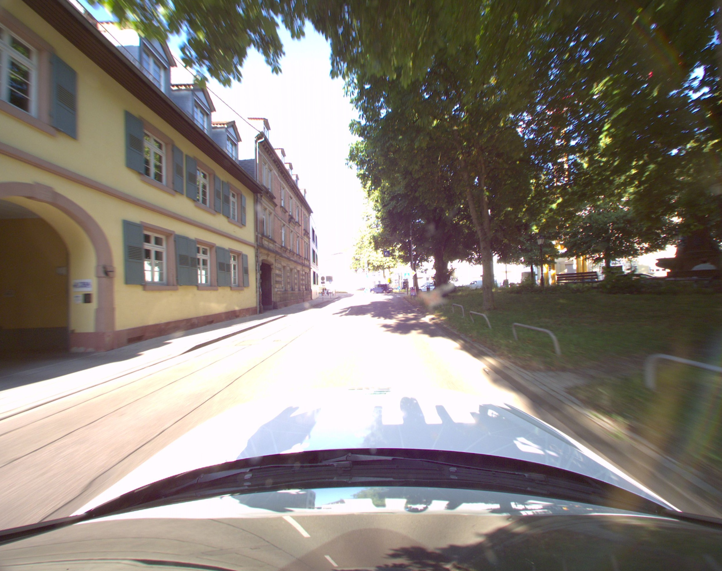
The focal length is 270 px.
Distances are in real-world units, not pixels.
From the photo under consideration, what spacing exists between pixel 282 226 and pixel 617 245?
2960cm

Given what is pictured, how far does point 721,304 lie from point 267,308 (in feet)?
71.5

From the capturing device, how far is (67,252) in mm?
8185

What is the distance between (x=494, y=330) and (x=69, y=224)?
11.5 metres

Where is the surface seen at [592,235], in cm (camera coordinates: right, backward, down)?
(2148, -2566, -457)

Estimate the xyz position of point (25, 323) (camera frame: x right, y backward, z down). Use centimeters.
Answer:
(-1028, -815, 118)

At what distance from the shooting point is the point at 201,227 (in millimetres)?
11809

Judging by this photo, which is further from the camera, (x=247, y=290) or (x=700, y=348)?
(x=247, y=290)

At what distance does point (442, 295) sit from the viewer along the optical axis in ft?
69.2

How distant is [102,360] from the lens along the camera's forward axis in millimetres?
6264

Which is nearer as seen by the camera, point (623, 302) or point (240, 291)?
point (623, 302)

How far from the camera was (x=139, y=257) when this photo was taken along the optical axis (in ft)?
27.8

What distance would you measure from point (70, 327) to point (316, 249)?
34787 millimetres

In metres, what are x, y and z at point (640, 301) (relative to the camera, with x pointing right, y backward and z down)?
(8.48, -8.35, 0.54)

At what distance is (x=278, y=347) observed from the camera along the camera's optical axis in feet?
23.5

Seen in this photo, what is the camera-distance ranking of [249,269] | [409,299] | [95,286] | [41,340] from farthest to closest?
[409,299]
[249,269]
[41,340]
[95,286]

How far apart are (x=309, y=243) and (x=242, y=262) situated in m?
19.9

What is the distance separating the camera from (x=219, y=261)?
42.5 ft

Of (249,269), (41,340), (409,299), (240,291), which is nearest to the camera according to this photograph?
(41,340)

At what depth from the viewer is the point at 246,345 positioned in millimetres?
7711

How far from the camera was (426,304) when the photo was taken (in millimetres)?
17934

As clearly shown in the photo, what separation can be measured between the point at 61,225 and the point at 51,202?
2749 mm

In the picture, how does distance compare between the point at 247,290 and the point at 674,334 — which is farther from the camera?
the point at 247,290
